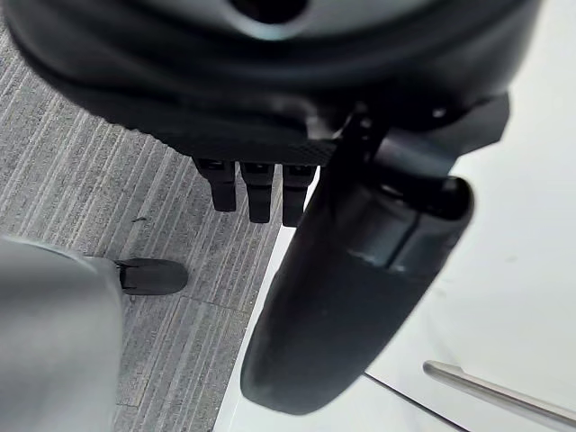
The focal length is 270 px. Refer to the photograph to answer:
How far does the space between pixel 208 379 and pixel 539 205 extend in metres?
0.637

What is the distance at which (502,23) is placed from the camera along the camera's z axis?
0.152 ft

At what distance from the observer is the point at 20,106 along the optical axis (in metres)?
0.494

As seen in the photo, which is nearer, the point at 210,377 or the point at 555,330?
the point at 555,330

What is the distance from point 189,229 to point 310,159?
563mm

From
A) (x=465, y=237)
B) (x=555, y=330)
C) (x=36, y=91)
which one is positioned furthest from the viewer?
(x=36, y=91)

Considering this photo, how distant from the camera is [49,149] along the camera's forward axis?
508mm

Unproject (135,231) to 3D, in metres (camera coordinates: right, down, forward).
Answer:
(-0.330, 0.013, 0.545)

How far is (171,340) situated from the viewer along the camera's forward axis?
21.95 inches

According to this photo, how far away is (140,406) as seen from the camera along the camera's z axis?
526 millimetres

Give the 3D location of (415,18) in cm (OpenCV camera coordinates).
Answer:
(1.7, -3.0, 4.0)

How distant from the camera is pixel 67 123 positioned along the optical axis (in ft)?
1.707

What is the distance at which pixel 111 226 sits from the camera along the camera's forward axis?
1.741 feet

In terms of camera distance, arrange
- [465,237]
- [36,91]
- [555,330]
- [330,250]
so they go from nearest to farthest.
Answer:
[330,250], [555,330], [465,237], [36,91]

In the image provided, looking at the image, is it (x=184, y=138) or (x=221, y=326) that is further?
(x=221, y=326)

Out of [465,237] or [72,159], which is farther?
[72,159]

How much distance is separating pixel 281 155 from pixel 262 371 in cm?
5.7

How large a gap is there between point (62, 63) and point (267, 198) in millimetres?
120

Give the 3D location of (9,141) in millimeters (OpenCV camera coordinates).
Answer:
(-528, -151, 484)

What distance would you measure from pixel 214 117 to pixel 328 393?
71 millimetres

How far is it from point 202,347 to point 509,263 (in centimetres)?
58.9

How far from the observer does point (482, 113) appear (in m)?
0.053

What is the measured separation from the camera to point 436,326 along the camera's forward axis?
177 mm
